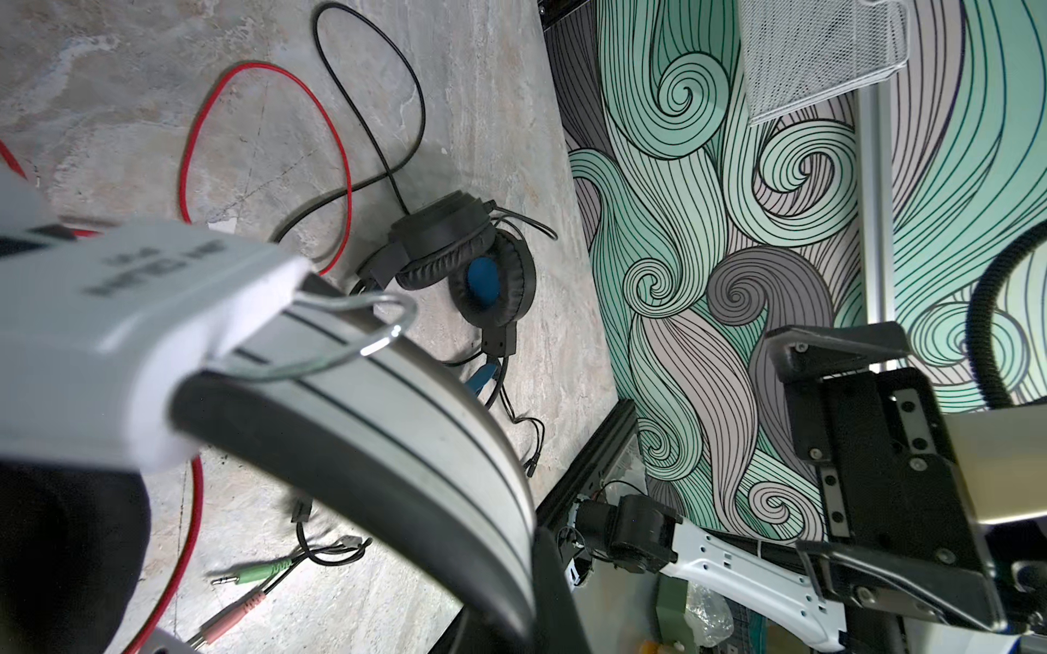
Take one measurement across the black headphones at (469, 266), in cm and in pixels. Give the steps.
Actual size ≈ 15.0 cm
Opposite edges: (391, 227), (533, 298)
Apparent size = √((533 − 391)² + (298 − 227)²) = 159 px
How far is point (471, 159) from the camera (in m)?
0.464
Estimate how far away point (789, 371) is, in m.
0.238
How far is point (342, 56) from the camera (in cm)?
33.8
